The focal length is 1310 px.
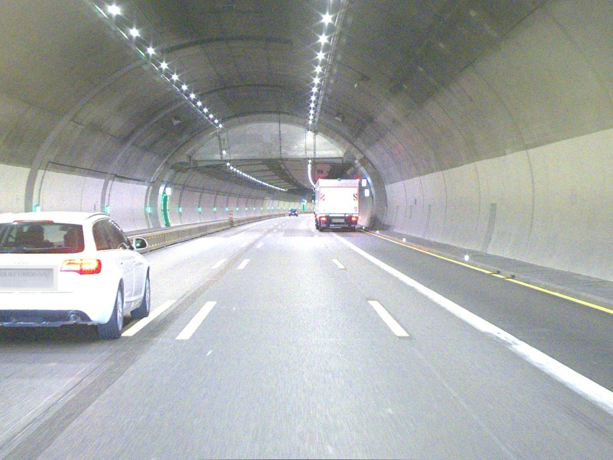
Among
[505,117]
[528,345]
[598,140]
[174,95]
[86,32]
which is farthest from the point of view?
[174,95]

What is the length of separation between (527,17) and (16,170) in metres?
24.6

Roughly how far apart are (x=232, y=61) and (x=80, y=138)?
8543mm

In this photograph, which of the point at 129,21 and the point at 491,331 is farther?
the point at 129,21

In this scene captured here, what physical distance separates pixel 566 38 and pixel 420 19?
10.4 m

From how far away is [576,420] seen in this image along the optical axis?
31.2 ft

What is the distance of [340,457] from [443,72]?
34.0 metres

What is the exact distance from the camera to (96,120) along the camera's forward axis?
55.3m

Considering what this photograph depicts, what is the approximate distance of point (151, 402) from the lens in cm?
1011

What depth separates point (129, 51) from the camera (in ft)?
156

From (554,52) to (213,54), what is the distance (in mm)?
30225

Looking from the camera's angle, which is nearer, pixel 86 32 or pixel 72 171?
pixel 86 32

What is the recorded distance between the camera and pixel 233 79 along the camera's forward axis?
2647 inches

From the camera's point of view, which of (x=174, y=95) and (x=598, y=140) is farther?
(x=174, y=95)

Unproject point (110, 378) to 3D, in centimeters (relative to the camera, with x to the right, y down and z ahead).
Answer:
(-176, 132, 1177)

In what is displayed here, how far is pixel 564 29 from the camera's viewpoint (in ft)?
84.2

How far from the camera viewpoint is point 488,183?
45.2 metres

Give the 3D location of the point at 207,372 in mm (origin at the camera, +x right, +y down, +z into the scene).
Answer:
(-912, 1298, 12051)

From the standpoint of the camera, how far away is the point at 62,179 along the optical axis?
5580cm

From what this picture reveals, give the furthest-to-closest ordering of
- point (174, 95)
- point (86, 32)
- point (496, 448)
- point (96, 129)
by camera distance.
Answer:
1. point (174, 95)
2. point (96, 129)
3. point (86, 32)
4. point (496, 448)

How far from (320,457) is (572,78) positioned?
831 inches

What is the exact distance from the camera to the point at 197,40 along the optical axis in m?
50.7

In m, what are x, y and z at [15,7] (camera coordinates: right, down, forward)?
(-7.30, -5.54, 32.78)
